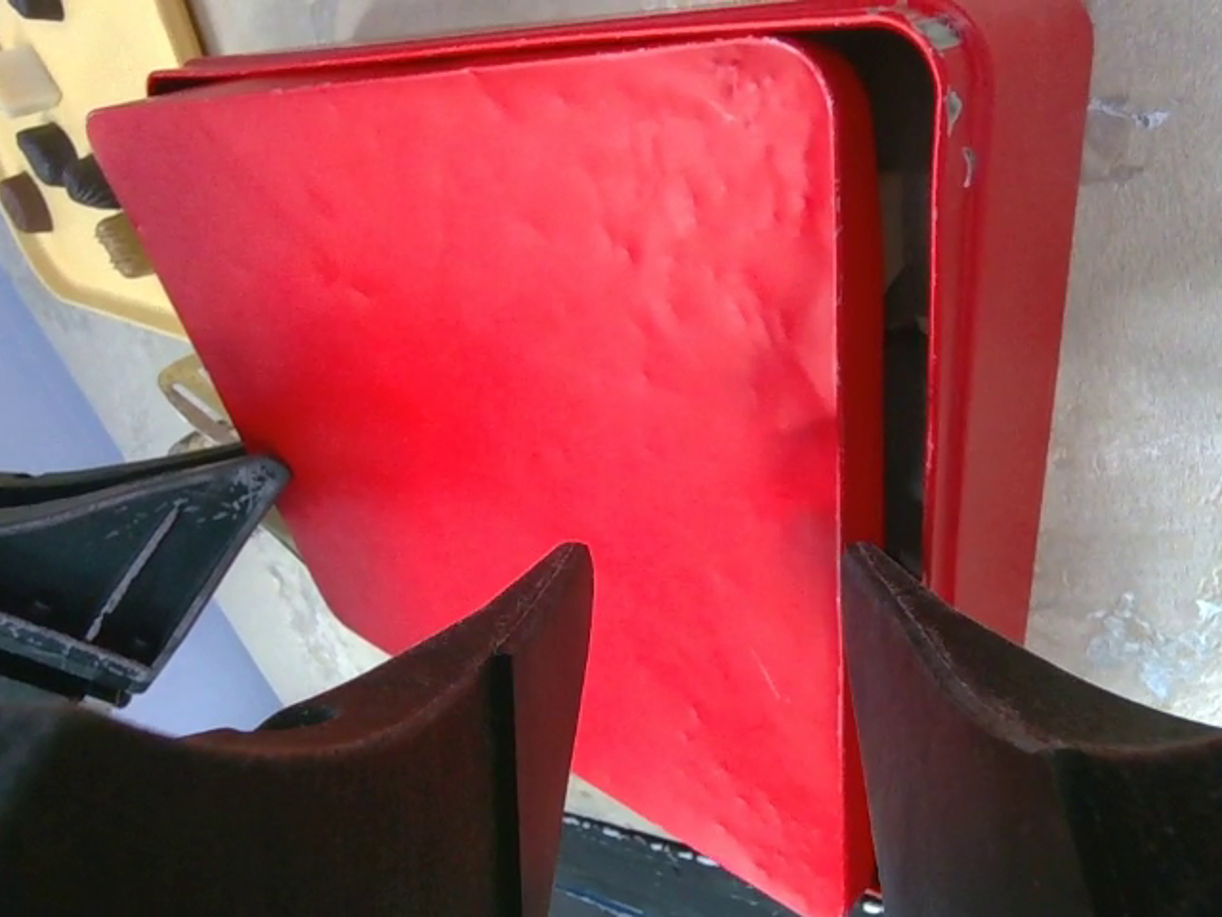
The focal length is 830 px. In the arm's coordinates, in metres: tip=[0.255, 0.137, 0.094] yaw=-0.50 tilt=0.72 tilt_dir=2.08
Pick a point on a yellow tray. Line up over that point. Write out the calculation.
Yellow tray: pixel (104, 81)
Spot straight below the gripper: (759, 520)
Gap right in the picture ≈ -0.412 m
Gap up in the picture ≈ 0.051 m
Picture right, in the arm's axes = (cos(yaw), sin(yaw)) = (cos(-0.50), sin(-0.50)) = (0.878, -0.479)
Picture up, in the arm's axes = (-sin(yaw), cos(yaw)) = (0.479, 0.878)
Move = gap right × picture right + gap up × picture up = -0.412 × (0.878, -0.479) + 0.051 × (0.479, 0.878) = (-0.337, 0.242) m
New position = tip + move = (0.255, 0.137) + (-0.337, 0.242) = (-0.082, 0.379) m
Distance to move = √((-0.337)² + 0.242²) = 0.415 m
Lined up already (within 0.02 m)? 0.415 ≥ 0.02, so no
